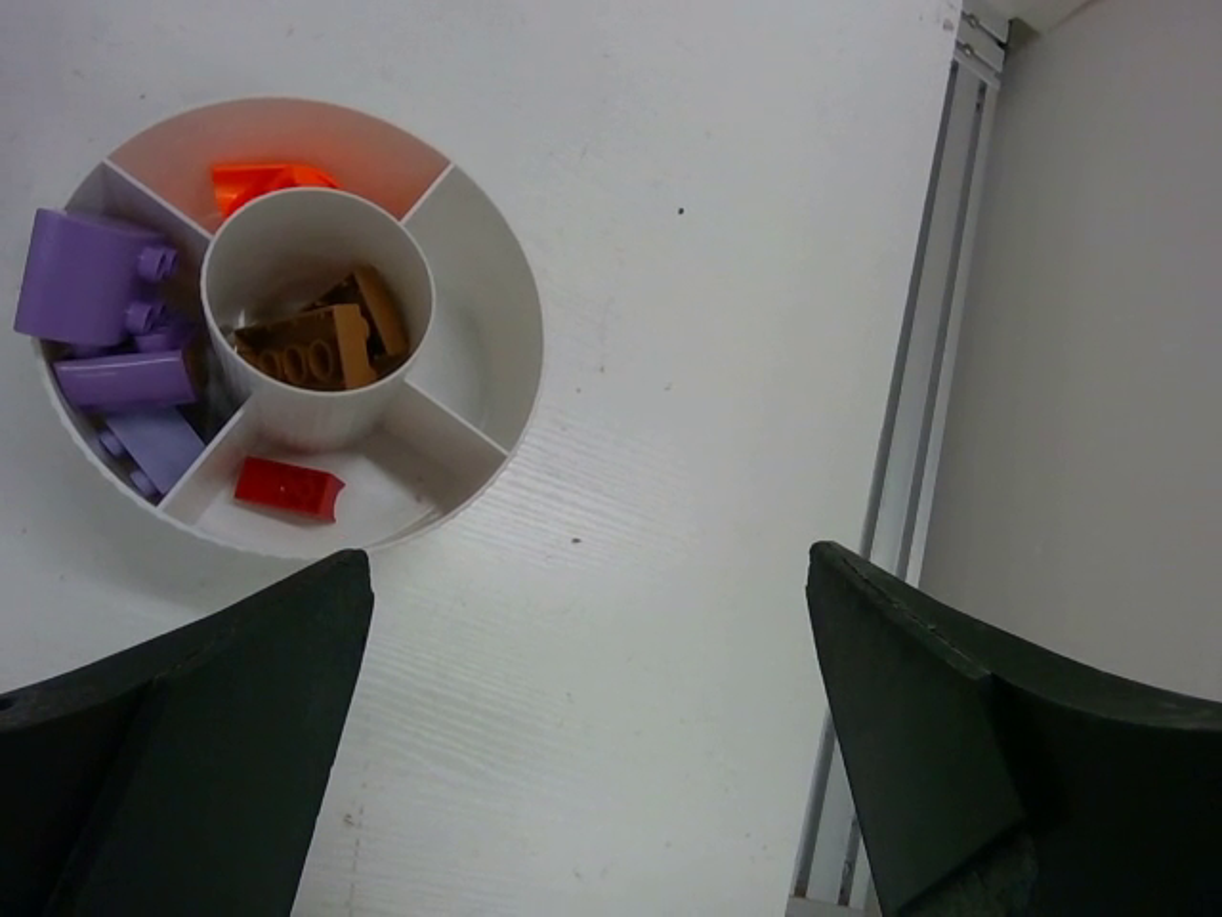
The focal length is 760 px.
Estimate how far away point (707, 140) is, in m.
0.426
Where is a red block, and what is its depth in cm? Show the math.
Pixel: (273, 486)
Opposite edges: (240, 475), (334, 499)
Size in the image = sqrt((334 - 240)**2 + (499 - 475)**2) = 97 px
True size ~ 3.4 cm
Depth = focal length * true size / size in the image = 760 * 3.4 / 97 = 26.6 cm
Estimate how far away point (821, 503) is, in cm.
42.1
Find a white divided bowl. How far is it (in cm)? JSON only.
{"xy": [451, 421], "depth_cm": 24.8}
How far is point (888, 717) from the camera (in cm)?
10.4
